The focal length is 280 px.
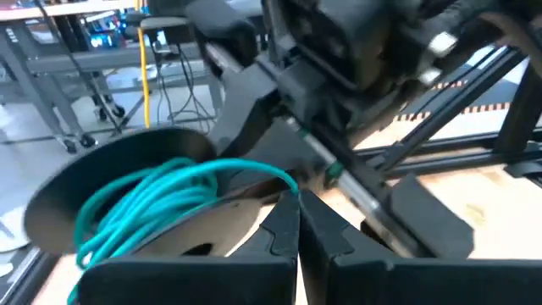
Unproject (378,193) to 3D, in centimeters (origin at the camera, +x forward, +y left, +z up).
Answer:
(12.2, -4.7, -1.7)

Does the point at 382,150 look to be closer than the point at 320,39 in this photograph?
No

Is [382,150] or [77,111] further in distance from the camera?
[77,111]

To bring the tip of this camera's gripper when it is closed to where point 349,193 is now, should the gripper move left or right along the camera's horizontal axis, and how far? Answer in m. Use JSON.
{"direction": "right", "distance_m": 0.026}

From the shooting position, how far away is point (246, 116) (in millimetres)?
131

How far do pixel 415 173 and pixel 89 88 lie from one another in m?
2.373

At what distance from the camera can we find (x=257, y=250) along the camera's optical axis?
0.061 meters

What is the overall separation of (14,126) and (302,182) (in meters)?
3.704

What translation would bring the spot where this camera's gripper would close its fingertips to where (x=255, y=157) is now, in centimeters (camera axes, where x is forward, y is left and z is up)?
(1.6, 1.8, 1.8)

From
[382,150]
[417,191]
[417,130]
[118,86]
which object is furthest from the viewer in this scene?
[118,86]

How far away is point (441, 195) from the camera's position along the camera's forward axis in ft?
1.385

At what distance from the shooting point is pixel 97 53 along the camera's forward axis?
180.9 centimetres

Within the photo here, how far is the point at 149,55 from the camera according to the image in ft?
2.756

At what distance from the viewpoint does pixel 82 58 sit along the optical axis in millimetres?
1800

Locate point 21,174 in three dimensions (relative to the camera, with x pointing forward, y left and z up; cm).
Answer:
(197.6, 183.3, -14.5)

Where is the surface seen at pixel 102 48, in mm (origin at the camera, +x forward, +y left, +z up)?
(1897, 1191, 743)

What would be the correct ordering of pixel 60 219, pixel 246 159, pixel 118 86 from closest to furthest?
pixel 60 219, pixel 246 159, pixel 118 86

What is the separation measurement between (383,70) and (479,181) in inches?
17.68

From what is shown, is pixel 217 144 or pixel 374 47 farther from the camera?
pixel 217 144

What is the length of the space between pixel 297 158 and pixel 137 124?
2.706m

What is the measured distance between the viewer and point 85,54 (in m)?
1.820

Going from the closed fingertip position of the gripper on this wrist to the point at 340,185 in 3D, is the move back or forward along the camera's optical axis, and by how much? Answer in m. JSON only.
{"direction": "forward", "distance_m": 0.022}

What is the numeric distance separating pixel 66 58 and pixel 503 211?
91.62 inches

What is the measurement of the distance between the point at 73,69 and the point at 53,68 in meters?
0.116

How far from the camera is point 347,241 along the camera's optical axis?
0.064 meters

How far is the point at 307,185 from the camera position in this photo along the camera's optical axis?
0.401 ft

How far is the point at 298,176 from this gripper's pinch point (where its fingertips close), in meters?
0.014
